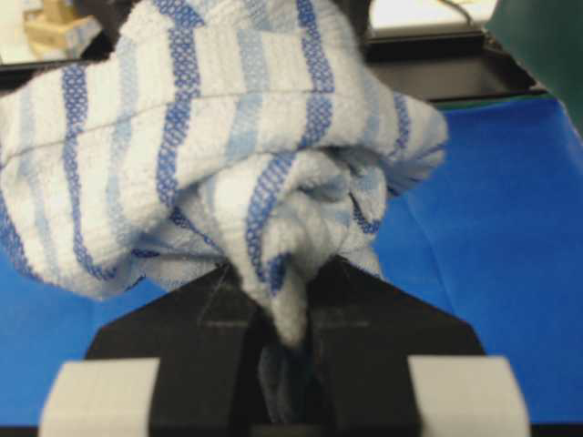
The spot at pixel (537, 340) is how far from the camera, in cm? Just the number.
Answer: 44.5
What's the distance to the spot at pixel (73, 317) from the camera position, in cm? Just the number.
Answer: 46.2
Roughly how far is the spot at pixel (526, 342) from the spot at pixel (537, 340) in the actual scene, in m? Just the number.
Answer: 0.009
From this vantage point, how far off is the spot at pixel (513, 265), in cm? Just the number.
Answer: 50.2
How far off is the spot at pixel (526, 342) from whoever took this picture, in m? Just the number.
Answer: 0.444
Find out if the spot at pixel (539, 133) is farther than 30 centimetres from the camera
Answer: Yes.
